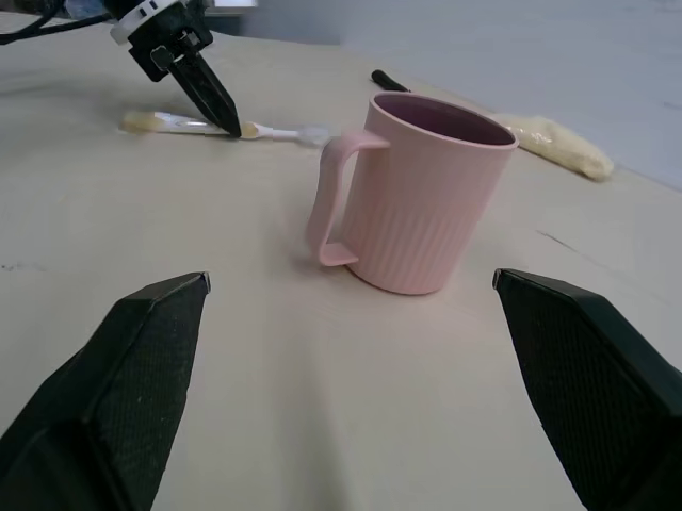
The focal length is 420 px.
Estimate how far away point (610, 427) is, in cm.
6.3
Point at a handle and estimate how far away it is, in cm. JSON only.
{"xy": [333, 254], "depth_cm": 23.5}
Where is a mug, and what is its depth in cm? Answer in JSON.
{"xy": [432, 159], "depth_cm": 19.4}
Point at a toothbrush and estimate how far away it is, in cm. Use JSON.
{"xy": [135, 121], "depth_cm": 35.1}
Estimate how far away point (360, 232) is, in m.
0.23
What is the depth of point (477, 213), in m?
0.22
